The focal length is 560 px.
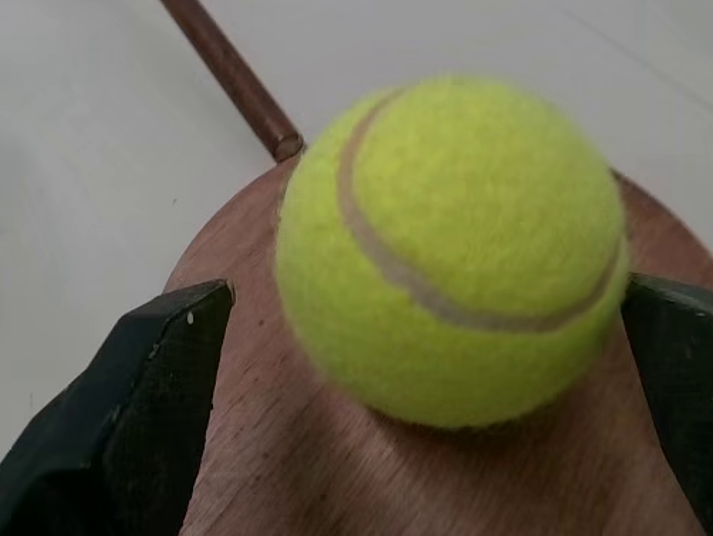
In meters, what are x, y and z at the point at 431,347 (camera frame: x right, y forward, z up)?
(0.011, 0.083, -0.012)

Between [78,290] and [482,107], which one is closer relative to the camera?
[482,107]

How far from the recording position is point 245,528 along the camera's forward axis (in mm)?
110

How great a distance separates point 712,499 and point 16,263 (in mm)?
178

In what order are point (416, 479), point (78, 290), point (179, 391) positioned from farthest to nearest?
1. point (78, 290)
2. point (416, 479)
3. point (179, 391)

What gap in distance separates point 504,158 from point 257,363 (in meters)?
0.075

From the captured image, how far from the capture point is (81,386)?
2.58 inches

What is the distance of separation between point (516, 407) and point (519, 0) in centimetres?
20.1

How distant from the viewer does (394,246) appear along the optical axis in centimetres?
8.0

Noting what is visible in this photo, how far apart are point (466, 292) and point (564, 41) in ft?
0.578

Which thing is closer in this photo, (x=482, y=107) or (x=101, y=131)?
(x=482, y=107)

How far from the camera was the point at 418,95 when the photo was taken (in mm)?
89

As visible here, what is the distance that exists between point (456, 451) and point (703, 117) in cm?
15.0

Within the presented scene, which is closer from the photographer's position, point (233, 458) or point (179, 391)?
point (179, 391)

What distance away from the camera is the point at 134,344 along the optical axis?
0.071 m

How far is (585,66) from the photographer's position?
8.05 inches

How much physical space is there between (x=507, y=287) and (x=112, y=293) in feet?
0.394

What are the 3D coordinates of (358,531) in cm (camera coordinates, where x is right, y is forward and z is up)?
(0.1, 10.9, -5.0)

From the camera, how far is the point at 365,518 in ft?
0.361

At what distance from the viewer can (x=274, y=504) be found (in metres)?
0.112

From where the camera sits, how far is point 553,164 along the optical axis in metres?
0.083

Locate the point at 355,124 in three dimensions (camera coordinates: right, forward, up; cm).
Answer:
(0.0, 9.0, 2.3)

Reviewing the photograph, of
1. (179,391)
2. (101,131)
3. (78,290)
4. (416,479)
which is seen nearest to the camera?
(179,391)
